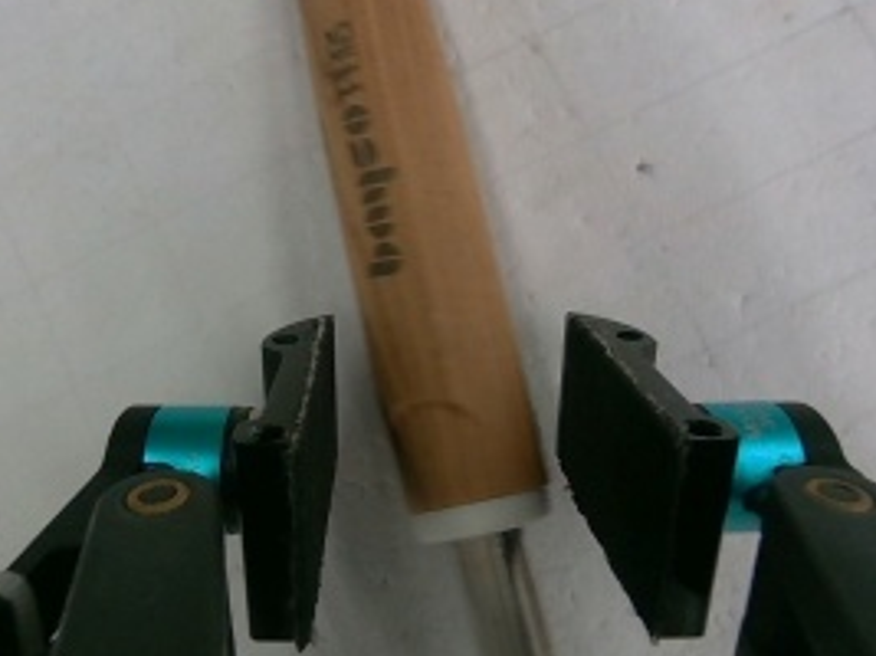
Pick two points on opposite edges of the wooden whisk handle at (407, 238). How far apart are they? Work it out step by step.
Actual size ≈ 2.1 cm
Edges: (349, 252), (487, 220)
Size in pixels = sqrt((487 - 349)^2 + (252 - 220)^2) = 142 px
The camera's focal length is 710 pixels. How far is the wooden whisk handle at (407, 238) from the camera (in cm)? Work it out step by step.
Depth = focal length * actual size / size in pixels = 710 * 2.1 / 142 = 10.5 cm
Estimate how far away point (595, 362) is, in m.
0.085
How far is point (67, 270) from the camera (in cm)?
12.1
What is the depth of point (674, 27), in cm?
11.7
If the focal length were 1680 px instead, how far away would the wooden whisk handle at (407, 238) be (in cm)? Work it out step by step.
Depth = focal length * actual size / size in pixels = 1680 * 2.1 / 142 = 24.8 cm
